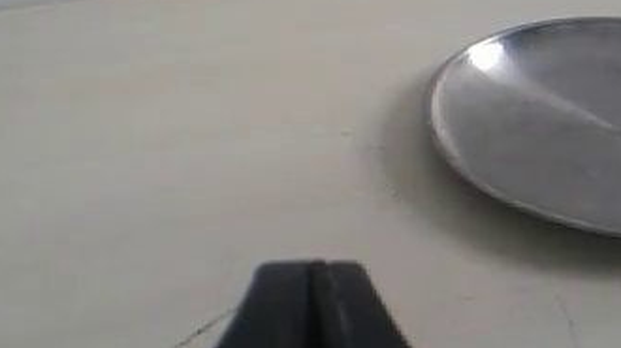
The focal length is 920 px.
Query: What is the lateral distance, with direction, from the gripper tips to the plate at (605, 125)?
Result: right by 15.2 cm
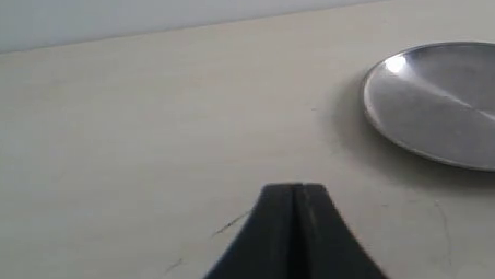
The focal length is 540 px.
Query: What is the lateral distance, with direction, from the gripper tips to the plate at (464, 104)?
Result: right by 15.2 cm
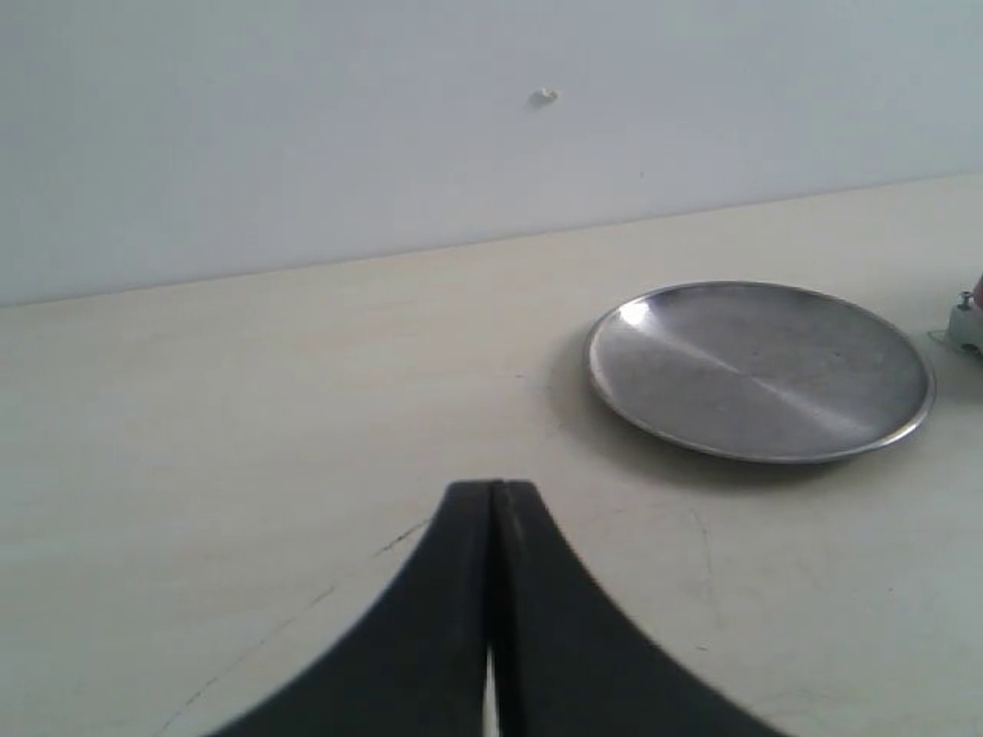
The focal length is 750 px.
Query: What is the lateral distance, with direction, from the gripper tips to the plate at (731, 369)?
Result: right by 15.2 cm
